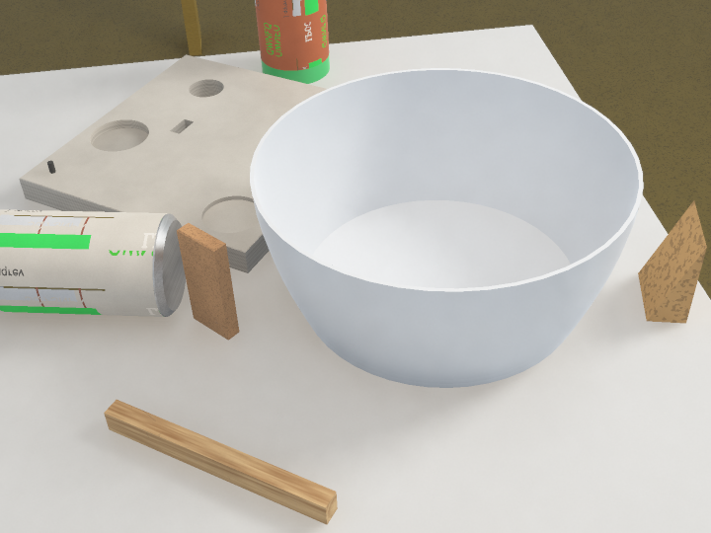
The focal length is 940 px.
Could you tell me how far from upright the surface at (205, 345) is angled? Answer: 90°
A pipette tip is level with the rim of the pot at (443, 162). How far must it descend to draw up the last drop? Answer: 95 millimetres
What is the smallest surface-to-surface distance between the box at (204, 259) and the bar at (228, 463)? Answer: 80 millimetres
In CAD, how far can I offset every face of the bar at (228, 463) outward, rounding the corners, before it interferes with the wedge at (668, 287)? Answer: 237 millimetres
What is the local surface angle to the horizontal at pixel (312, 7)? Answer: 90°
